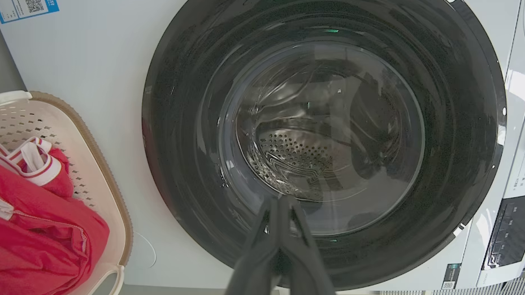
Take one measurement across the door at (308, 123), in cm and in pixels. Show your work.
Real span ≈ 42.2 cm
Endpoints: (143, 123), (506, 123)
Span in the image = 506 - 143 = 363 px
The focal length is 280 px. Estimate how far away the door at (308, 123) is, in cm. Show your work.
Depth = focal length * real span / span in the image = 280 * 42.2 / 363 = 32.6 cm
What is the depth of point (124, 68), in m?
0.349
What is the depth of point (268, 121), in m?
0.399
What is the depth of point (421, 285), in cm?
46.4
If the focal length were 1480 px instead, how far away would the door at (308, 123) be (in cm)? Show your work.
Depth = focal length * real span / span in the image = 1480 * 42.2 / 363 = 172.1 cm
